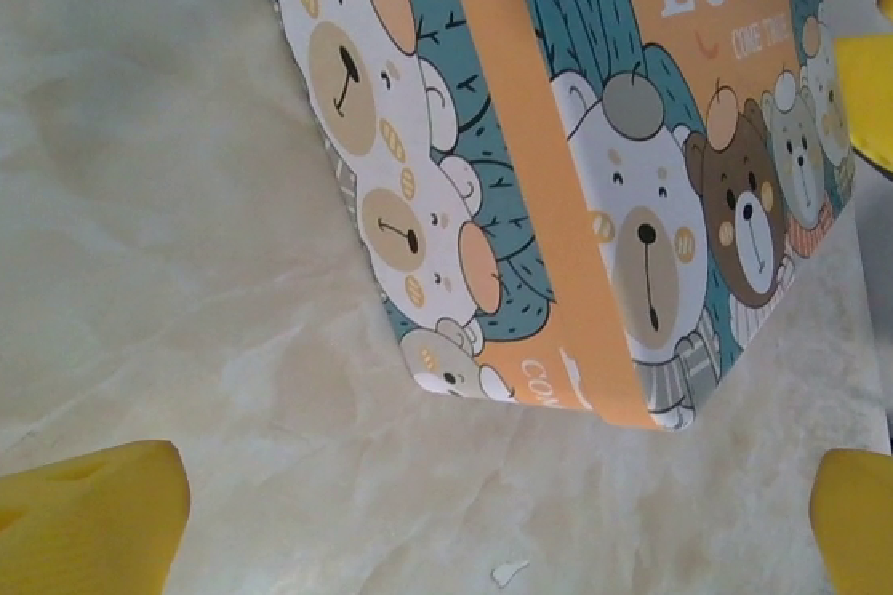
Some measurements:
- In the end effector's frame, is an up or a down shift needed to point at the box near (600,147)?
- Up
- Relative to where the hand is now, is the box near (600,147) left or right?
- Right
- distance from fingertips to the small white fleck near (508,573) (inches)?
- 4.5 in
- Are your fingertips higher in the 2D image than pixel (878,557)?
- Yes
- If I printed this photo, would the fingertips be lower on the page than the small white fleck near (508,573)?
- No
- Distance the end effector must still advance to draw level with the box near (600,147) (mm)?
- 40 mm
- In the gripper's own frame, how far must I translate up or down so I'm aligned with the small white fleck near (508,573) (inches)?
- Down 3.9 in
